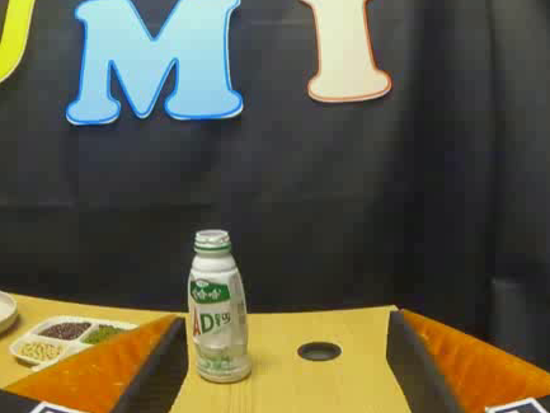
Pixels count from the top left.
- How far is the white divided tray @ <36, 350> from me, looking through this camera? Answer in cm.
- 39.3 centimetres.
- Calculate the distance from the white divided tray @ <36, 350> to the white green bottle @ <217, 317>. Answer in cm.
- 26.1 centimetres.
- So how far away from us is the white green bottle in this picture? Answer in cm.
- 38.9 centimetres.
